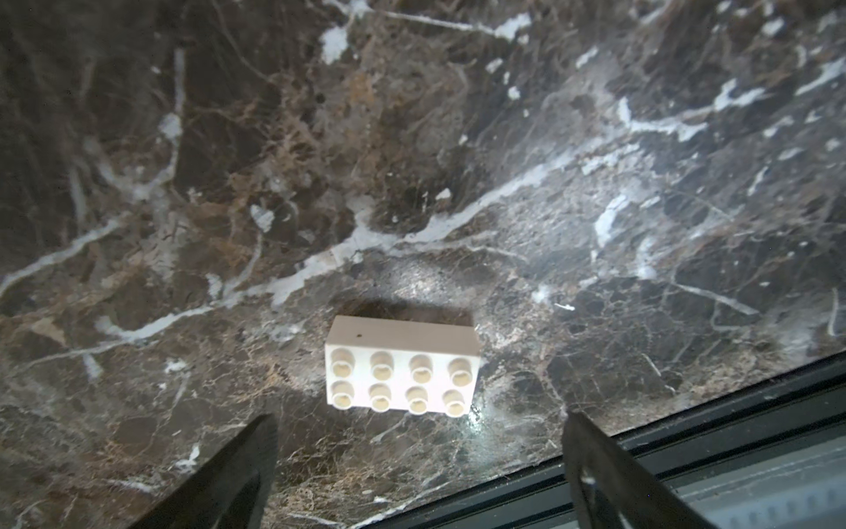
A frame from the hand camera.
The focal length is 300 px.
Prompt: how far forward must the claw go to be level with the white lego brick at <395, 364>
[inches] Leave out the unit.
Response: 1.1

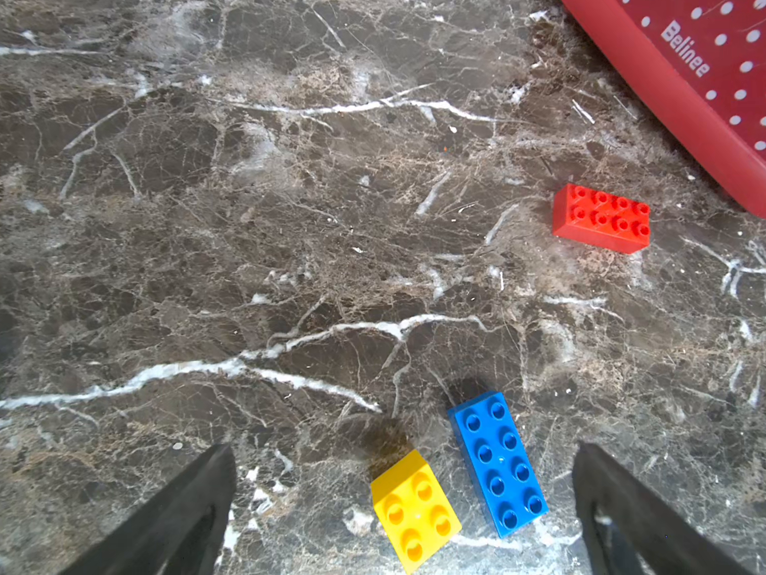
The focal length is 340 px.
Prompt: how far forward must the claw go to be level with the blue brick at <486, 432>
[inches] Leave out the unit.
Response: 2.8

